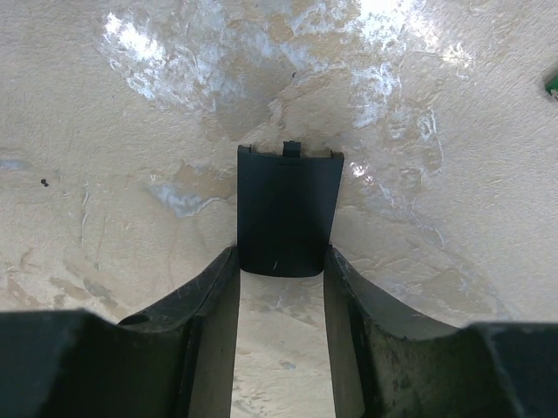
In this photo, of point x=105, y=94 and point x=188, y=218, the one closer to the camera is point x=105, y=94.
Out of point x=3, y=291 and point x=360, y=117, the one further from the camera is point x=3, y=291.
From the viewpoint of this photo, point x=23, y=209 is 14 cm away.
